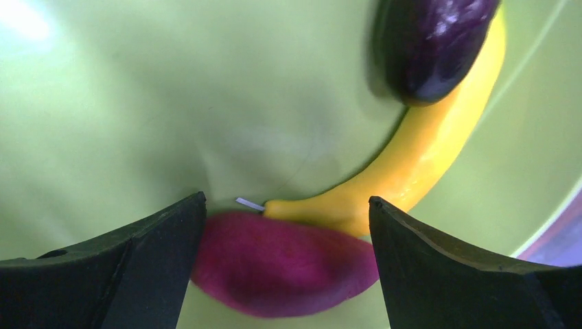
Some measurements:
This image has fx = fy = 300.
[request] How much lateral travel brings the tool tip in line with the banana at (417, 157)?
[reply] Should be 7.4 cm right.
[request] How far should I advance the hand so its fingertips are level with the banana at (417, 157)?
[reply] Approx. 2.8 cm.
